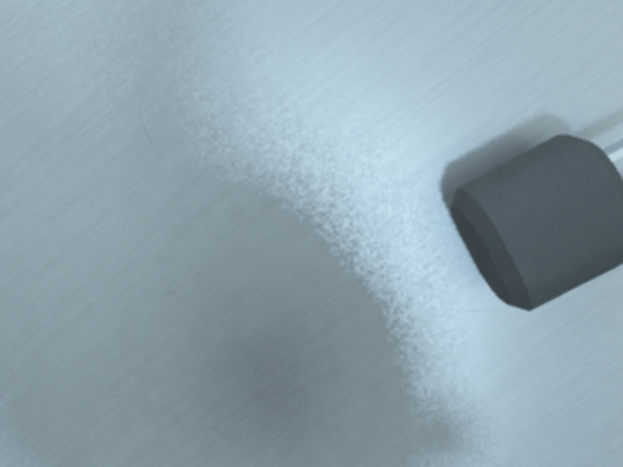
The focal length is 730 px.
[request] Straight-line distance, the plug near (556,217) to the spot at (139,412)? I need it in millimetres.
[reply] ~102 mm
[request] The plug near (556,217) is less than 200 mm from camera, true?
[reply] yes
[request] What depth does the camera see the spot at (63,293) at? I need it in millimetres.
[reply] ~165 mm
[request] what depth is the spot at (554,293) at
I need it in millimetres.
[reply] ~152 mm
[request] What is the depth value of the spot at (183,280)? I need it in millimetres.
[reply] ~167 mm
